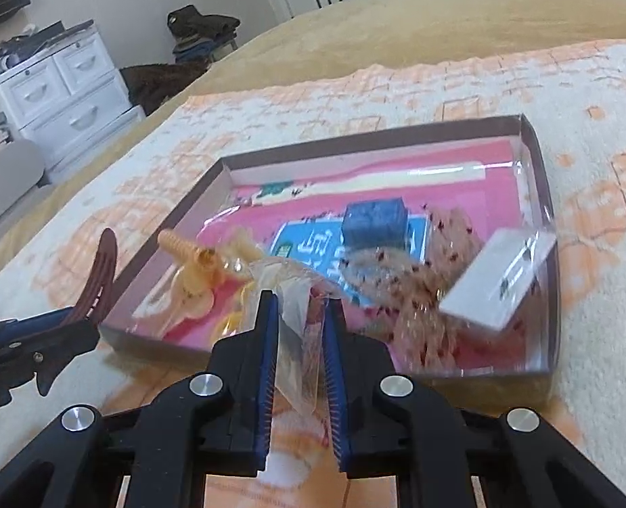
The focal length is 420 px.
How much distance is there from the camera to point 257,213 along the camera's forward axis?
380 mm

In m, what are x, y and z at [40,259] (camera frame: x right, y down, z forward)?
(-0.368, 0.018, 0.480)

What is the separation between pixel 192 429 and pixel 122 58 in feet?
7.77

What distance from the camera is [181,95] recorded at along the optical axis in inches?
39.54

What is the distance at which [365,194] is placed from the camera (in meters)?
0.34

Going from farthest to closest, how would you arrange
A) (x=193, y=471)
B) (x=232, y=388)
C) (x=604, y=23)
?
(x=604, y=23)
(x=232, y=388)
(x=193, y=471)

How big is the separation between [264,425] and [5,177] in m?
1.49

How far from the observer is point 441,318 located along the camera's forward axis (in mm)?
196

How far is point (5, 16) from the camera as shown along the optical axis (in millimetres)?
1209

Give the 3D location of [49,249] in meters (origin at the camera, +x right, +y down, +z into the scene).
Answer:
(-0.362, 0.004, 0.493)

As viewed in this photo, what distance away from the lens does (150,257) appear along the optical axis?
0.34 m

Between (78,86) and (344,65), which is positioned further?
(78,86)

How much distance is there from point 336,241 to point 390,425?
9.49 inches

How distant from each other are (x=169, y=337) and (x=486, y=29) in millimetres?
695

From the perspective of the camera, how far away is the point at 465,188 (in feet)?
1.00

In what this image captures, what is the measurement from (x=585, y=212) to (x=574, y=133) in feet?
0.35

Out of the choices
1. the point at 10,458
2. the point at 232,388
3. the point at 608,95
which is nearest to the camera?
the point at 232,388

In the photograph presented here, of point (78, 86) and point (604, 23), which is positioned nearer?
point (604, 23)

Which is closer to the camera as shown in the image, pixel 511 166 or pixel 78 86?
pixel 511 166

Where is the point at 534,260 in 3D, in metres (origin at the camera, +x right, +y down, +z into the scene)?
(0.108, 0.006, 0.182)

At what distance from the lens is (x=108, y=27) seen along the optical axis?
5.895 ft

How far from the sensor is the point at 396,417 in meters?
0.07

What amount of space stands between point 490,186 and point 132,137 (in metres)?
0.76
